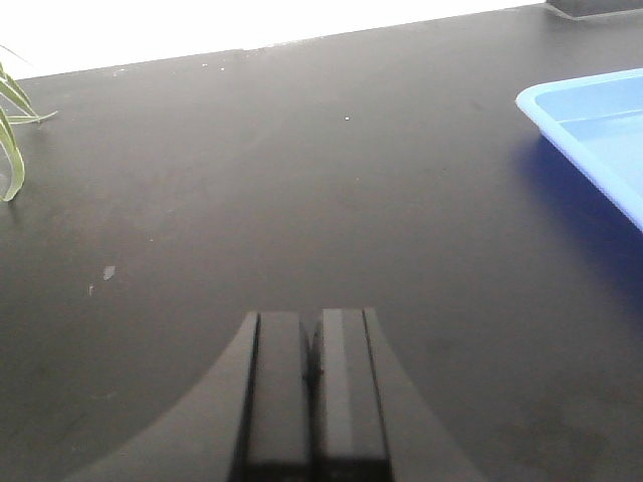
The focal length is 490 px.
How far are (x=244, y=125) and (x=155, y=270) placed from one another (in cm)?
22.9

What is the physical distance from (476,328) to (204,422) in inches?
8.68

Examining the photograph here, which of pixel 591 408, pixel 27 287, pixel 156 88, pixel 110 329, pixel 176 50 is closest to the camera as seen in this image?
pixel 591 408

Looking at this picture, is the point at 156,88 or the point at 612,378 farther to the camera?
the point at 156,88

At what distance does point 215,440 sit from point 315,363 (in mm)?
28

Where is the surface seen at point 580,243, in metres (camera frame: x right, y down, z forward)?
(0.164, 0.015, 0.308)

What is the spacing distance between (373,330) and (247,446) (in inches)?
1.42

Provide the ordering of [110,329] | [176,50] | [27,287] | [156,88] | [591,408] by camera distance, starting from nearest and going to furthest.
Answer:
[591,408] < [110,329] < [27,287] < [156,88] < [176,50]

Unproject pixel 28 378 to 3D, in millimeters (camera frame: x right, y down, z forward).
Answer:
(-160, 89, 280)

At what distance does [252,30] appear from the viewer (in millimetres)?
734

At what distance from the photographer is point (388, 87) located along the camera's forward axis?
1.814 ft

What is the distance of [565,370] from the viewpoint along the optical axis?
9.45 inches

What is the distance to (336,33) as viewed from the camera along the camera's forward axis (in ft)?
2.439

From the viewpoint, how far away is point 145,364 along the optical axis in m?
0.278

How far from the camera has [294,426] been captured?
0.078 m

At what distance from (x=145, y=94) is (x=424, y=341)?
51.2cm

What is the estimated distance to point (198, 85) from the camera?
2.095ft

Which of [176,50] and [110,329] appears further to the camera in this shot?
[176,50]

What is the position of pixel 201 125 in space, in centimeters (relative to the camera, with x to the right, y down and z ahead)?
(-12.1, -10.2, 53.9)

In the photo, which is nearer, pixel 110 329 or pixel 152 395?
pixel 152 395

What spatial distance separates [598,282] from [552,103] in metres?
0.201

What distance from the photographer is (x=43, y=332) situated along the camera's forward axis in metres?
0.308

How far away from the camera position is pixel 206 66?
2.277 ft
